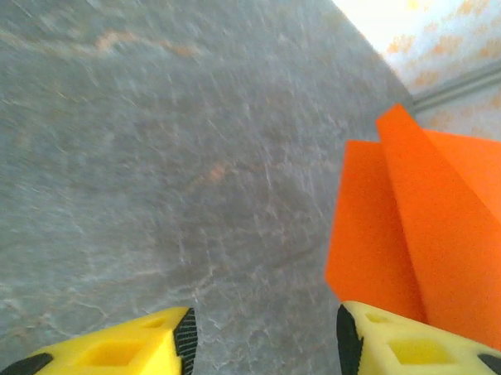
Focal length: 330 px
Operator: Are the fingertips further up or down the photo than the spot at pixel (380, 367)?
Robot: Up
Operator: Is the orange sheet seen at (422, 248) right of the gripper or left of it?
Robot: Right
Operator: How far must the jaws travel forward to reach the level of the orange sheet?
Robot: Around 3.0 in
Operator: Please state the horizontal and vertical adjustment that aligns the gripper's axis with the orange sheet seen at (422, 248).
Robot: Right: 3.3 in, then down: 1.1 in
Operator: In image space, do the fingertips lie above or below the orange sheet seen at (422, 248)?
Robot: Below
